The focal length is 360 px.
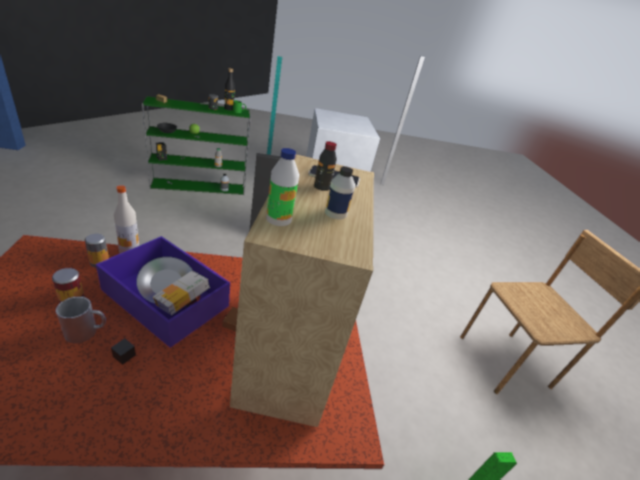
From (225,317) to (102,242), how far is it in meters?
0.553

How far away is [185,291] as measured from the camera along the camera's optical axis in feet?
3.974

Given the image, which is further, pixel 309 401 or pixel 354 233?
pixel 309 401

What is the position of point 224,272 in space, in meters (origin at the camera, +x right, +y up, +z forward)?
(-0.399, -0.136, 1.519)

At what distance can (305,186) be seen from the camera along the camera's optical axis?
0.967 metres

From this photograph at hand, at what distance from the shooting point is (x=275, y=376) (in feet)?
3.123

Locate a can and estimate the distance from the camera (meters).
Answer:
(67,284), 1.189 meters

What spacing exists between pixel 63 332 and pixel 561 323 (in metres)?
2.194

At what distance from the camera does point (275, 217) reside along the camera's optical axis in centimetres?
77.8

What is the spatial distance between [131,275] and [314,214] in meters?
0.918

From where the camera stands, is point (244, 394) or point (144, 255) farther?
point (144, 255)

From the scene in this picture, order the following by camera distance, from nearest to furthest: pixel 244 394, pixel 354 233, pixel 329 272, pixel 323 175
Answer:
pixel 329 272, pixel 354 233, pixel 323 175, pixel 244 394

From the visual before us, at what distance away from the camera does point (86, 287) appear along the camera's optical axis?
51.90 inches

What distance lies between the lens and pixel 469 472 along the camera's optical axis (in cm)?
164.0

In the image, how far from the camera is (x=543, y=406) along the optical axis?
6.593 ft

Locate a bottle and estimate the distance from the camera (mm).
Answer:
(340, 194), 822 mm

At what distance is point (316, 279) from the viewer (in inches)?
29.64

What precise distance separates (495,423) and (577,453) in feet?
1.339

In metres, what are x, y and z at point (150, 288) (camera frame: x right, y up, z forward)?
(-0.591, -0.169, 1.268)
